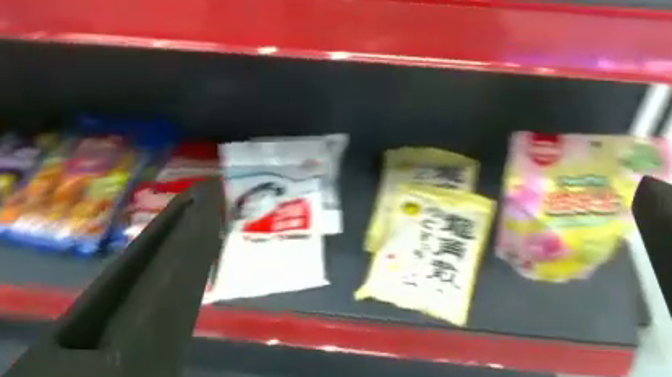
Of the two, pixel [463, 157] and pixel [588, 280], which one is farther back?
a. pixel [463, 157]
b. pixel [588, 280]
a
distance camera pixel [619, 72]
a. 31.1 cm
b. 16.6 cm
a
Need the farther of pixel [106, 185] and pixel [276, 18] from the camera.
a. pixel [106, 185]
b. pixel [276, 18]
a
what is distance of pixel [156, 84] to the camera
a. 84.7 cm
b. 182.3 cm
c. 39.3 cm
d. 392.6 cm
a
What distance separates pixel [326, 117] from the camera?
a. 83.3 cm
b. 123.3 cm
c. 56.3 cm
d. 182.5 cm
a
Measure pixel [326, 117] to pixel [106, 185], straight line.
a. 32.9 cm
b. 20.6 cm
a
